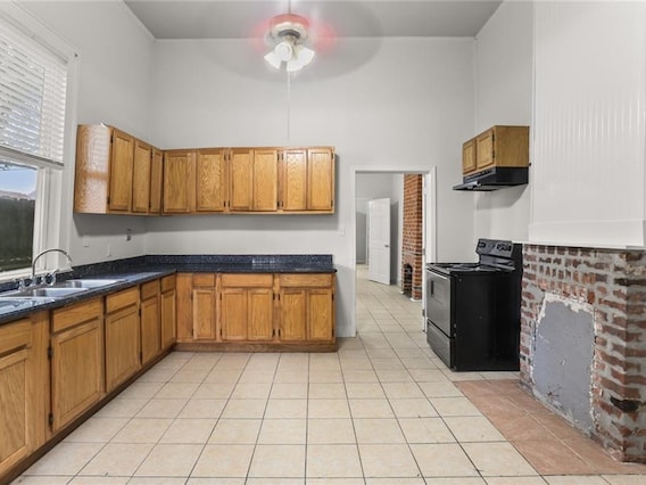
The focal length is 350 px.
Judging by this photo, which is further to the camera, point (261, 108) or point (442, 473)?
point (261, 108)

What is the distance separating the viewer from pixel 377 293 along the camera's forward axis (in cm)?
740

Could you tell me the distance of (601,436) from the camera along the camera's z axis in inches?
86.9

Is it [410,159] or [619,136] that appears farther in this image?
[410,159]

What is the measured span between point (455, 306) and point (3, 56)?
13.6 ft

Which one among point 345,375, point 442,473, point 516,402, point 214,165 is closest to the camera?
point 442,473

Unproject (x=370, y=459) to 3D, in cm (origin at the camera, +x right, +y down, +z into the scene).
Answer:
(28, 128, 209)

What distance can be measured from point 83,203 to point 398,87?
3.81 m

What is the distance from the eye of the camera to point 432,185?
4593mm

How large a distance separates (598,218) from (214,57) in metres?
4.50

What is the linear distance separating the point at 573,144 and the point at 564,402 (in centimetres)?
182

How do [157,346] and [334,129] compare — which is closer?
[157,346]

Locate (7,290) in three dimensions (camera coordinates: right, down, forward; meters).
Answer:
(-2.24, 0.34, 2.47)

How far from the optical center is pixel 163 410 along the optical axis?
265 centimetres

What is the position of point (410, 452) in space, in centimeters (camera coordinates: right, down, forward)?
(53, 128, 215)

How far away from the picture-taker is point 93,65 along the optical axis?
3377 mm

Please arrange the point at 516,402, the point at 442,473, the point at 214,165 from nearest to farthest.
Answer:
the point at 442,473 → the point at 516,402 → the point at 214,165

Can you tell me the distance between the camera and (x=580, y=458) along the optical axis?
82.9 inches

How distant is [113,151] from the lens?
326cm

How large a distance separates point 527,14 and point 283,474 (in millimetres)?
4441

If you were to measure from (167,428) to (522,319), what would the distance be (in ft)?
9.63

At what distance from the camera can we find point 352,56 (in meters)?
4.54

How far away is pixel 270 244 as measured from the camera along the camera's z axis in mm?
4554
